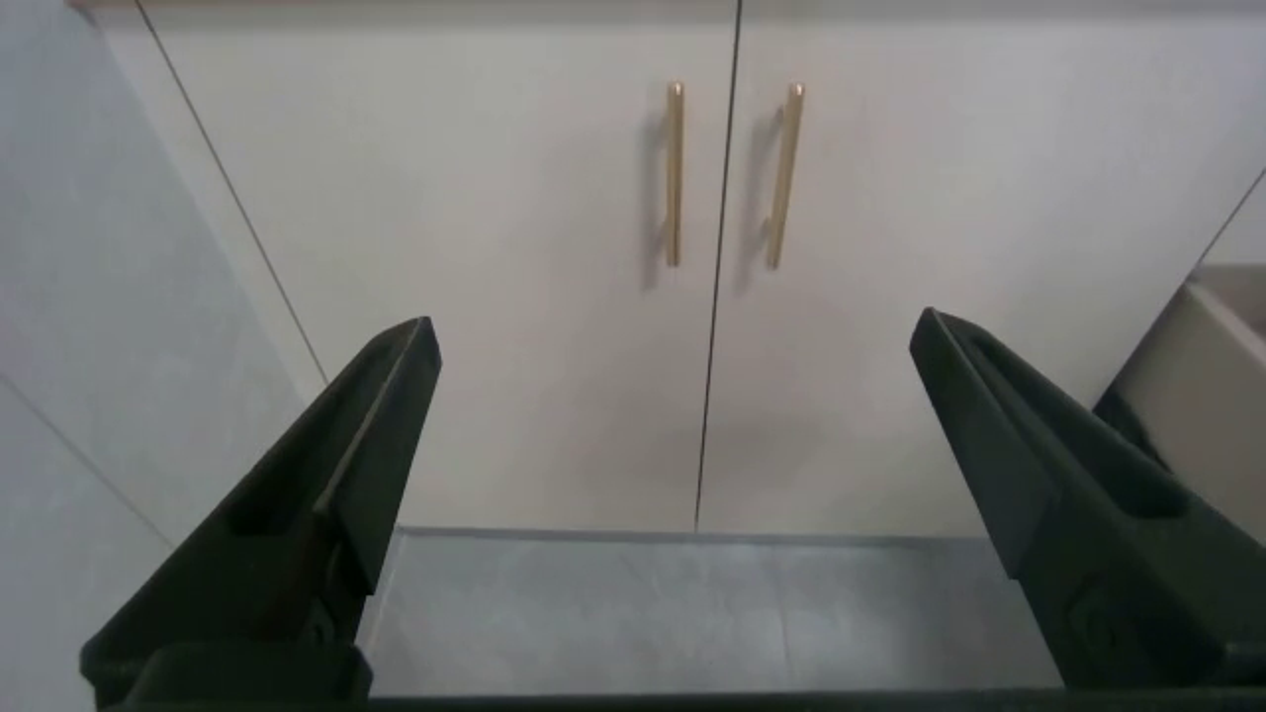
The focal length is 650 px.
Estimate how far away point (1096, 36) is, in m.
0.378
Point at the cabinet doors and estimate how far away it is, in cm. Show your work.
Location: (732, 297)
Opposite edges: (723, 264), (1192, 269)
Size in the image = sqrt((1192 - 723)^2 + (269 - 264)^2) = 469 px
True size ≈ 36.8 cm
Depth = focal length * true size / size in the image = 650 * 36.8 / 469 = 51.0 cm
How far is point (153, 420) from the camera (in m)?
0.459
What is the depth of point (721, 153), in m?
0.431
